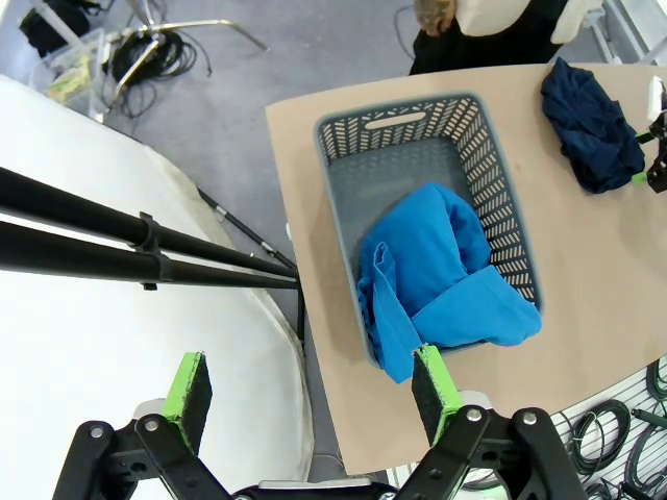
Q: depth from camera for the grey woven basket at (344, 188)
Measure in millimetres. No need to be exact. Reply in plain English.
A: The grey woven basket at (344, 188) has a depth from the camera of 549 millimetres.
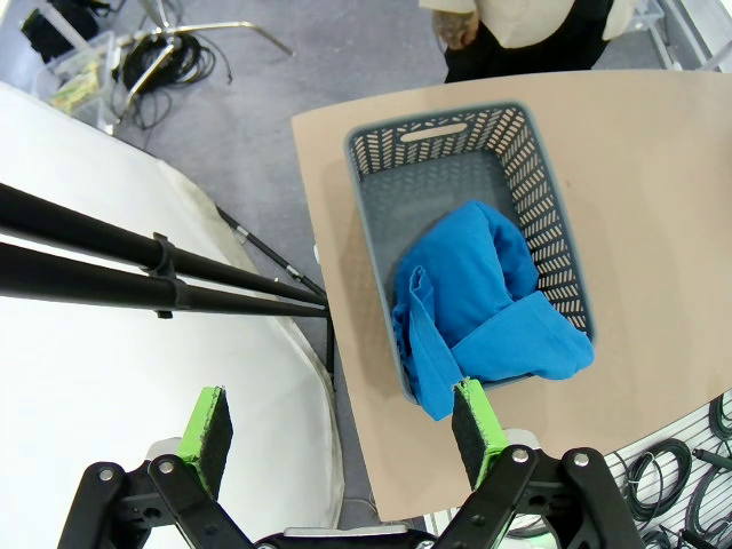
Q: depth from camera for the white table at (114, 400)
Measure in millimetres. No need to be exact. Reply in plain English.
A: The white table at (114, 400) has a depth from the camera of 486 millimetres.
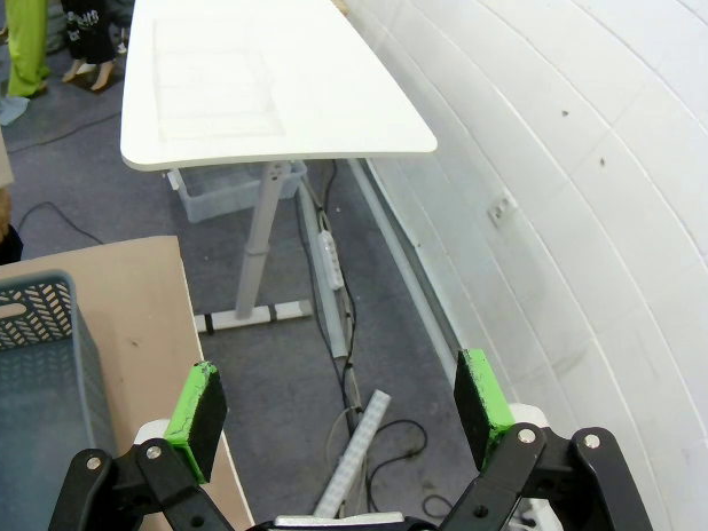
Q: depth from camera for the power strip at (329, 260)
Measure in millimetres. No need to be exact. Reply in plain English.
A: The power strip at (329, 260) has a depth from the camera of 1652 millimetres.
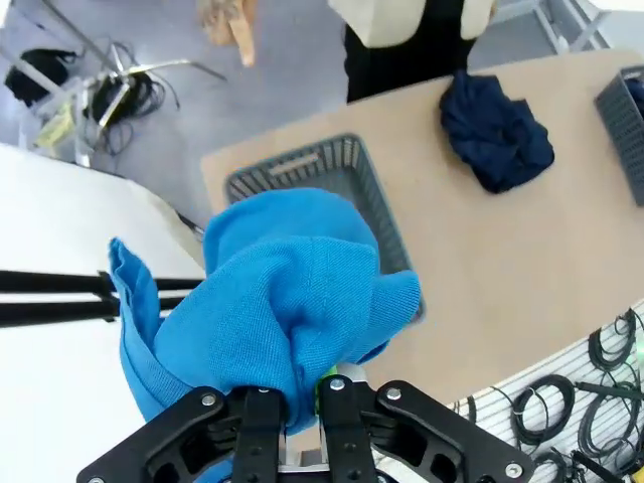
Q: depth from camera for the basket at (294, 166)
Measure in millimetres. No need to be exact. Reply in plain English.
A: The basket at (294, 166) has a depth from the camera of 580 millimetres.
